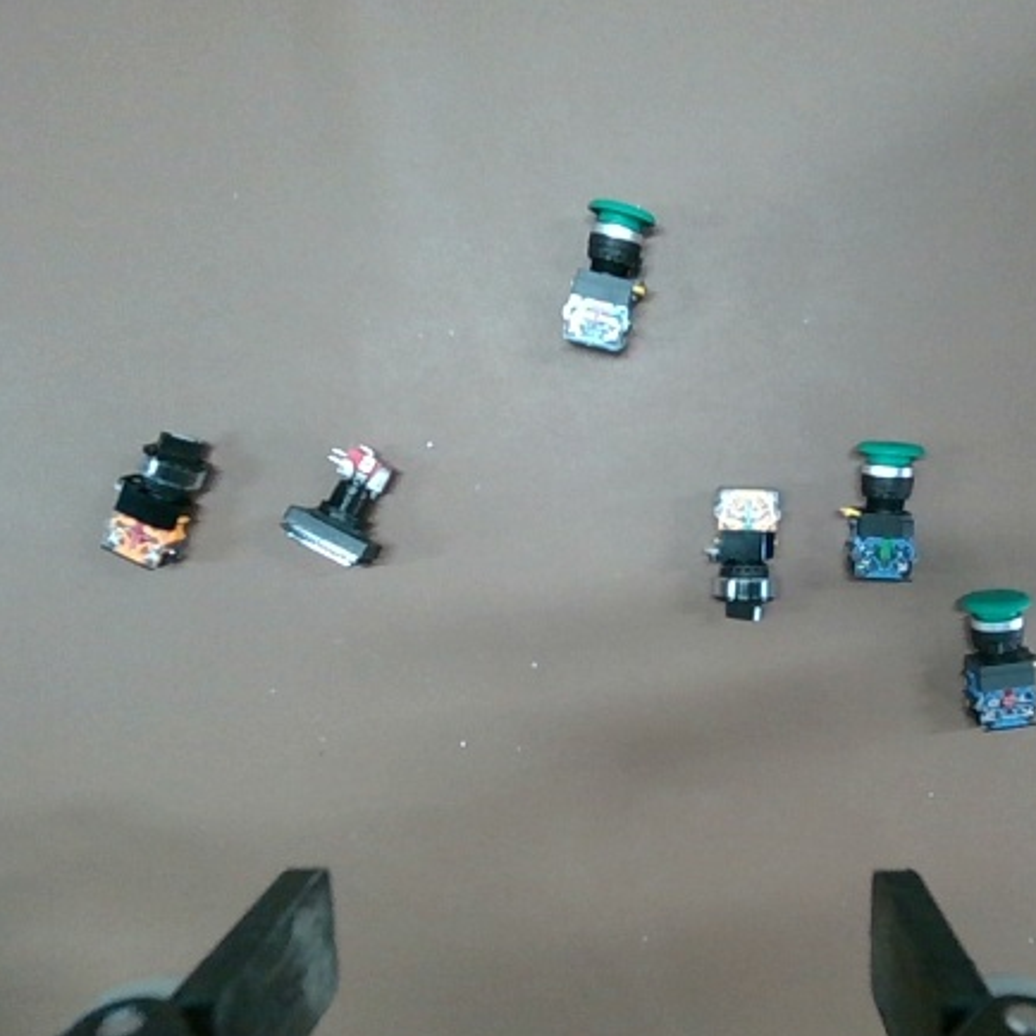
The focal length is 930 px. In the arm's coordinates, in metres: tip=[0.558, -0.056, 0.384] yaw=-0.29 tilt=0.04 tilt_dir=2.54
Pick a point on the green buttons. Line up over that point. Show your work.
Green buttons: at (886, 509)
Where the gripper would land: (652, 602)
Gap right in the picture ≈ 0.136 m
Gap up in the picture ≈ 0.055 m
Picture right, in the arm's axes = (cos(yaw), sin(yaw)) = (cos(-0.29), sin(-0.29)) = (0.958, -0.286)
Picture up, in the arm's axes = (-sin(yaw), cos(yaw)) = (0.286, 0.958)
Move = gap right × picture right + gap up × picture up = 0.136 × (0.958, -0.286) + 0.055 × (0.286, 0.958) = (0.146, 0.014) m
Goal = tip + move = (0.558, -0.056) + (0.146, 0.014) = (0.704, -0.042) m
Length of the move = √(0.146² + 0.014²) = 0.147 m
Already lined up (within 0.02 m)? 0.147 ≥ 0.02, so no
